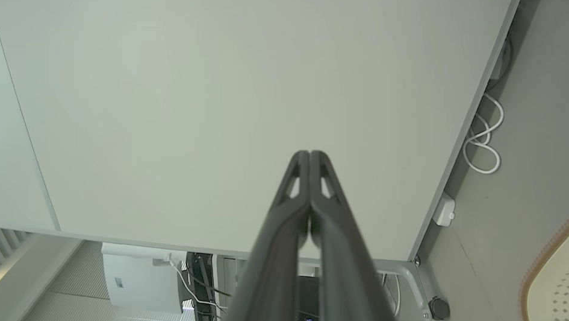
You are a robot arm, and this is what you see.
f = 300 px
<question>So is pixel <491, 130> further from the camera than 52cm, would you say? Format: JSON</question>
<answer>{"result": true}</answer>
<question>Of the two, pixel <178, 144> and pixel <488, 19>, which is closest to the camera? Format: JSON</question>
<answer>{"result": "pixel <488, 19>"}</answer>
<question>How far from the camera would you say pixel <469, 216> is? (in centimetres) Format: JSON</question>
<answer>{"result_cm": 79.0}</answer>
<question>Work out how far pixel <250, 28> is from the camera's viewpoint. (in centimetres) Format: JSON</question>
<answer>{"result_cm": 65.0}</answer>
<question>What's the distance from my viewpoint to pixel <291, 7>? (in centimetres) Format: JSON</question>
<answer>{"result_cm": 62.0}</answer>
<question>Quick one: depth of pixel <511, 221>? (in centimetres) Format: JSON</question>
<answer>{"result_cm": 63.1}</answer>
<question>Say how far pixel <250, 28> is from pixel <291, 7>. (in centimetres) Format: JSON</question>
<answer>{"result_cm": 10.3}</answer>
